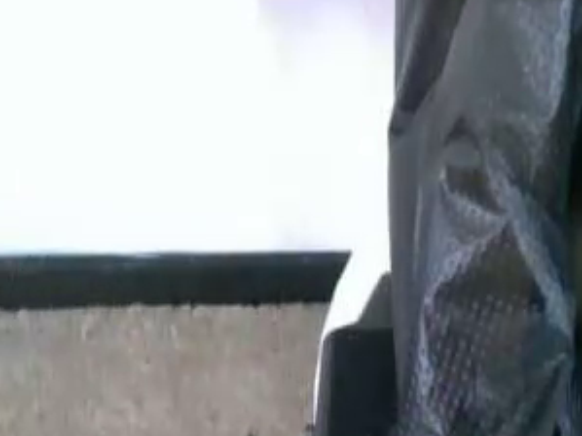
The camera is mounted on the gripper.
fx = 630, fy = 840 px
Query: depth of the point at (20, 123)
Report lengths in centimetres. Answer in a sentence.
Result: The point at (20, 123) has a depth from the camera of 47.6 cm.
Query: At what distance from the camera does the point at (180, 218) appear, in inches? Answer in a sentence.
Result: Along the camera's viewing axis, the point at (180, 218) is 21.8 in out.
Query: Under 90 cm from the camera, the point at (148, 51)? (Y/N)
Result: Y
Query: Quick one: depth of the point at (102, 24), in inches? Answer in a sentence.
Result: The camera sees the point at (102, 24) at a depth of 17.2 in.
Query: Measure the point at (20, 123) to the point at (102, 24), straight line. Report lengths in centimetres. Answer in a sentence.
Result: The estimated distance from the point at (102, 24) to the point at (20, 123) is 9.1 cm.
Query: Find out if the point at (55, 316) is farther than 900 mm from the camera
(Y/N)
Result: N
